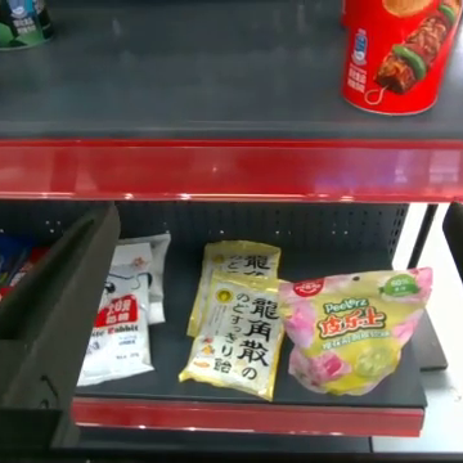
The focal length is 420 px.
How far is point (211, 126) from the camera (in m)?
0.27
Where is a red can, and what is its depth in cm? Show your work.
Pixel: (400, 30)
Opposite edges: (347, 54), (446, 58)
Size in the image = √((446 - 347)² + (58 - 54)²) = 99 px
Physical size ≈ 6.0 cm
Depth = focal length × physical size / size in the image = 420 × 6.0 / 99 = 25.5 cm
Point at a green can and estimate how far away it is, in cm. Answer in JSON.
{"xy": [12, 21], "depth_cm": 39.0}
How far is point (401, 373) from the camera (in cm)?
60.5
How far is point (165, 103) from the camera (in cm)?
30.0
